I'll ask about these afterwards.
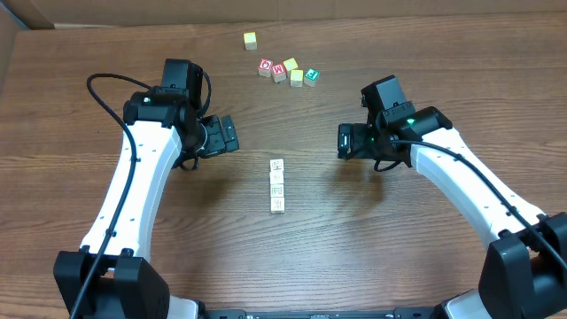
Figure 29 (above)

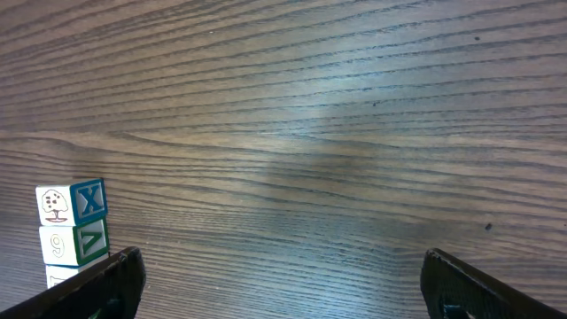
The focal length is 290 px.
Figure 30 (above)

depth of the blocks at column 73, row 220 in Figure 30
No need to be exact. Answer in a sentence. The blocks at column 73, row 220 in Figure 30 has a depth from the camera of 20 cm.
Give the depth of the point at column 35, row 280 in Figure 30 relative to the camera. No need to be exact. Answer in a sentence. The distance between the lens and the point at column 35, row 280 in Figure 30 is 26 cm.
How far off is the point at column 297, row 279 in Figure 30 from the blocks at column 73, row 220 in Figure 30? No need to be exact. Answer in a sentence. The 3D distance between the blocks at column 73, row 220 in Figure 30 and the point at column 297, row 279 in Figure 30 comes to 17 cm.
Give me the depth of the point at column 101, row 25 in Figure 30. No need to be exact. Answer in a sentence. The camera's distance to the point at column 101, row 25 in Figure 30 comes out to 21 cm.
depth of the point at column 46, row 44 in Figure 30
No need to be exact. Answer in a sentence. The camera sees the point at column 46, row 44 in Figure 30 at a depth of 23 cm.
